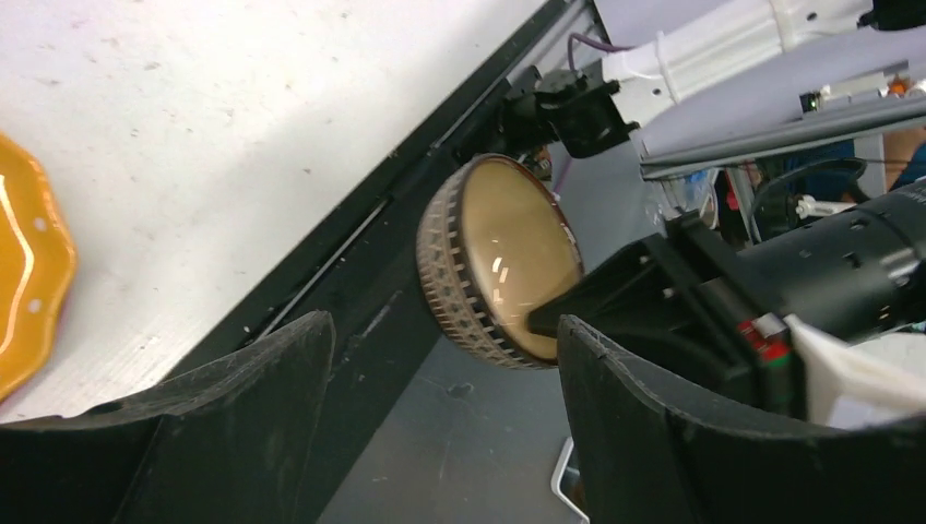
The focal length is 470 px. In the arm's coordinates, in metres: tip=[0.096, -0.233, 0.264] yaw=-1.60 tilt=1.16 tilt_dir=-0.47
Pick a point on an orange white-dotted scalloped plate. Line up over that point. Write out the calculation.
Orange white-dotted scalloped plate: at (36, 246)
Going straight down, the gripper lands at: (201, 314)
Offset right in the picture ~ -0.093 m
Offset up in the picture ~ 0.034 m
Picture right, in the arm's axes = (cos(yaw), sin(yaw)) = (cos(-1.60), sin(-1.60)) = (-0.029, -1.000)
Picture up, in the arm's axes = (-sin(yaw), cos(yaw)) = (1.000, -0.029)
Move = offset right * picture right + offset up * picture up = -0.093 * (-0.029, -1.000) + 0.034 * (1.000, -0.029) = (0.037, 0.092) m
Goal = tip + move = (0.096, -0.233) + (0.037, 0.092) = (0.133, -0.141) m
Length of the move = sqrt(0.037**2 + 0.092**2) = 0.099 m
Lined up already (within 0.02 m)? 0.099 >= 0.02, so no
